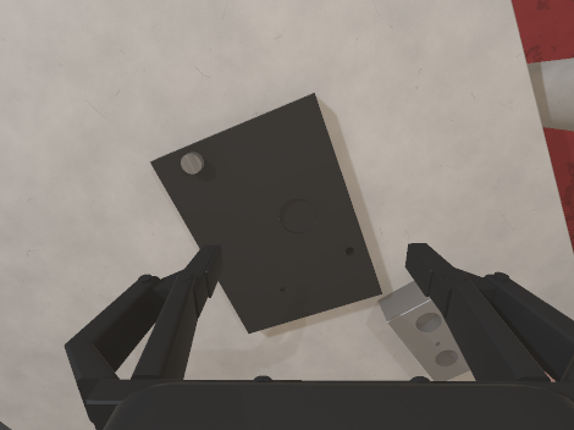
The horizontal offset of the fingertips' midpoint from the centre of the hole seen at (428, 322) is 18.1 centimeters.
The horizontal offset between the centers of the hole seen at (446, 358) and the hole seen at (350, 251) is 15.5 centimeters.
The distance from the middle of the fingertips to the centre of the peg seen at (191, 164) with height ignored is 9.4 centimeters.
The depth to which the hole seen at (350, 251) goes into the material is 0.6 centimeters.
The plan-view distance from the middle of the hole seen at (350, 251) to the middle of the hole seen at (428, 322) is 10.4 centimeters.
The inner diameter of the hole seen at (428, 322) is 2.4 centimeters.
